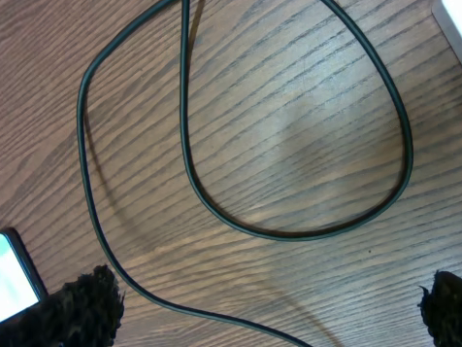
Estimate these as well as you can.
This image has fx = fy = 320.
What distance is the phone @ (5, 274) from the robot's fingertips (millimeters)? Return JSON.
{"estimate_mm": 341}
